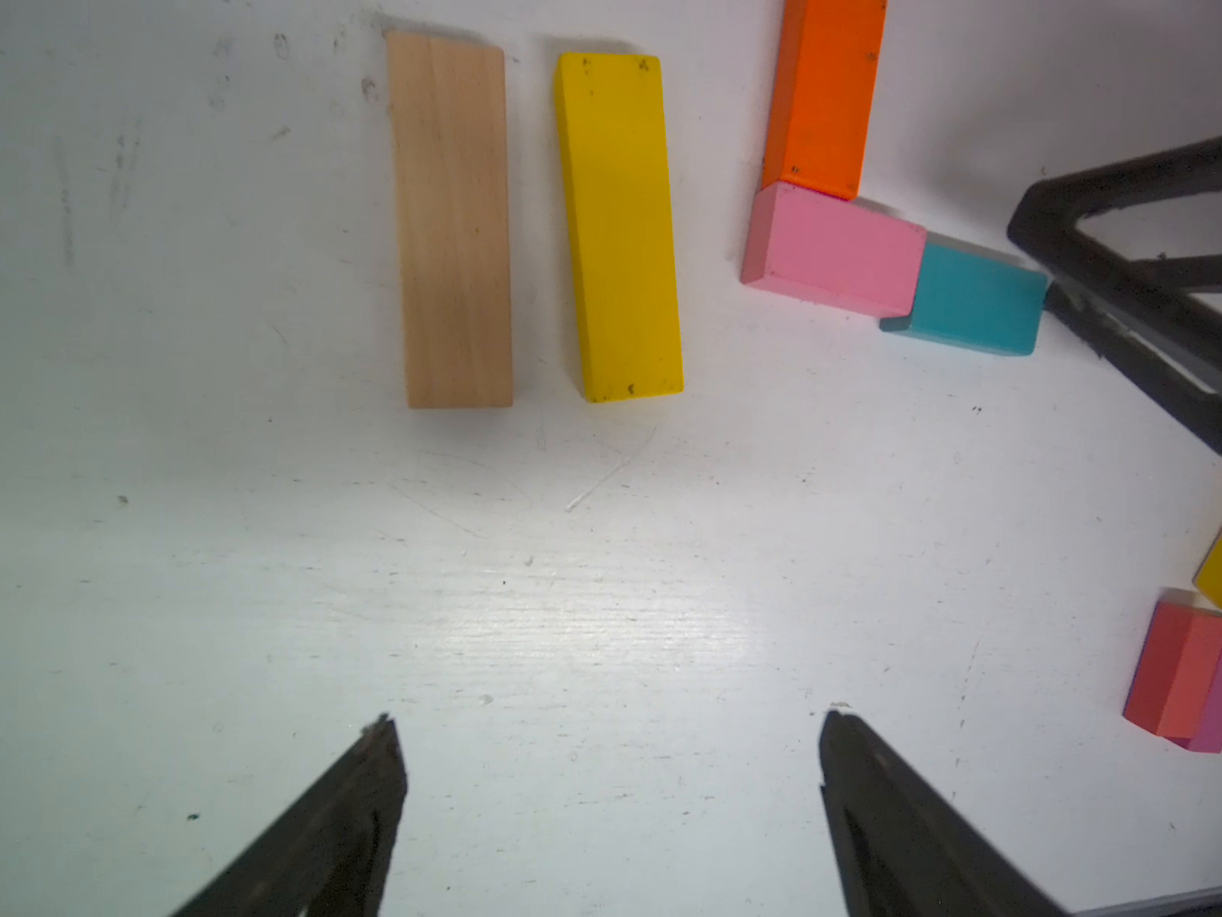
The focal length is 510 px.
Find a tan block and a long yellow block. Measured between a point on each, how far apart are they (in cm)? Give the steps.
Tan block: pixel (452, 223), depth ≈ 13.9 cm
Long yellow block: pixel (619, 225), depth ≈ 14.9 cm
Difference in the image plane ≈ 4.5 cm
Depth difference = 14.9 − 13.9 = 1.0 cm
Total distance = √(difference in the image plane² + depth difference²) = √(4.5² + 1.0²) = 4.6 cm
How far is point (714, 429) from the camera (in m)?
0.17
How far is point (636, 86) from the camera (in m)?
0.14
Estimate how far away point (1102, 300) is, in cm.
13.7
